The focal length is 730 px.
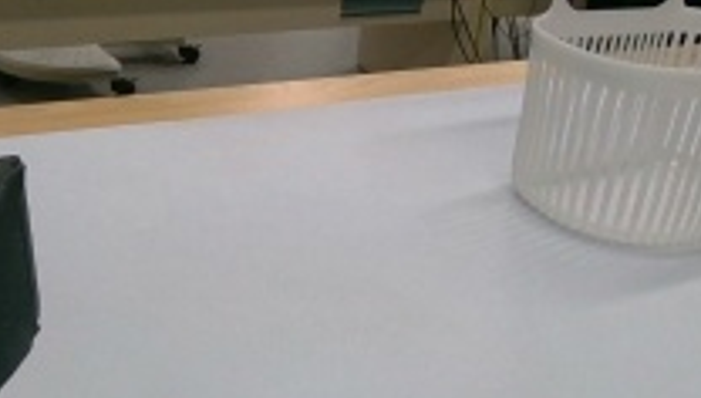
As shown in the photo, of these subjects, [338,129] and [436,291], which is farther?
[338,129]

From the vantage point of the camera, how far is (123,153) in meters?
0.405

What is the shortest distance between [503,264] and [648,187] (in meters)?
0.076

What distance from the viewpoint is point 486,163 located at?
435 mm

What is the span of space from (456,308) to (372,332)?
0.132 ft

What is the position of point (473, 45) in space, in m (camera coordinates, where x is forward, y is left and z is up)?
(1.802, -0.300, 0.379)

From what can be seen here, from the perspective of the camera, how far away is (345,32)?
2470 mm

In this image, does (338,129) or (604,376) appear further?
(338,129)

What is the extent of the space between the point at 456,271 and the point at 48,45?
49.91 inches

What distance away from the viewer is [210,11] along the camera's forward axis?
4.895ft

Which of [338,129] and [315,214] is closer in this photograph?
[315,214]

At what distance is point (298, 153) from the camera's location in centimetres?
42.5

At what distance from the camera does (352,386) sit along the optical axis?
26.7cm

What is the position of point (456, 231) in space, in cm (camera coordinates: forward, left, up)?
(36.6, -5.1, -1.5)

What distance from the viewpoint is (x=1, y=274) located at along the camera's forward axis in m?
0.080

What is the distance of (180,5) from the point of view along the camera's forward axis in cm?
145.6

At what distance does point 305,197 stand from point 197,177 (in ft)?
0.198

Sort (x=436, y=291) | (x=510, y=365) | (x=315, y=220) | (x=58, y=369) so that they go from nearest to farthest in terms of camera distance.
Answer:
(x=58, y=369) < (x=510, y=365) < (x=436, y=291) < (x=315, y=220)

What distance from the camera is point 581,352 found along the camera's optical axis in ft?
0.969

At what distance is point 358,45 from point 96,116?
1.879m

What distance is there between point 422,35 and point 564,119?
1.591 metres

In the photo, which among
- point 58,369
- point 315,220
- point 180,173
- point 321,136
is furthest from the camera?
point 321,136

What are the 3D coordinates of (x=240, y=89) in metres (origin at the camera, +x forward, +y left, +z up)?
(0.545, 0.083, 0.083)
